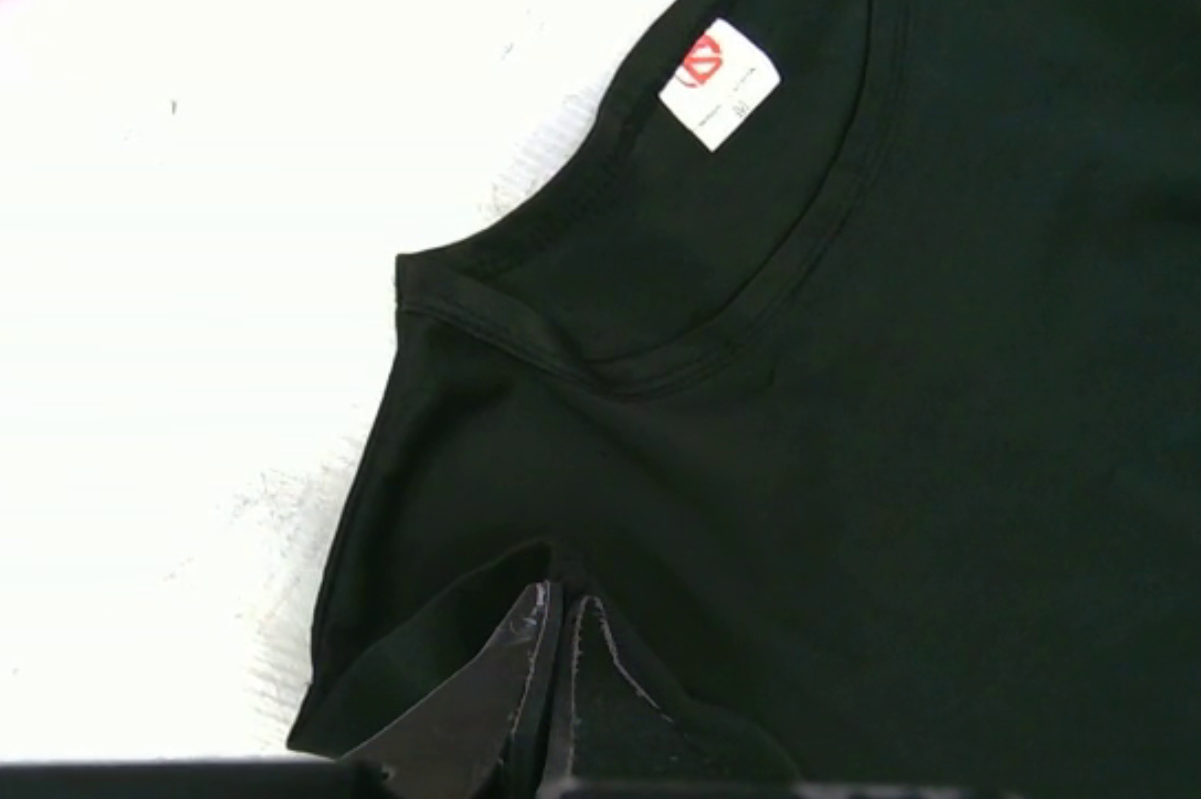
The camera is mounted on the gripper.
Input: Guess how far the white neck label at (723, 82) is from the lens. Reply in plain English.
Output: The camera sees the white neck label at (723, 82) at a depth of 242 millimetres.
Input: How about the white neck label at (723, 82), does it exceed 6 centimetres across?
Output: Nope
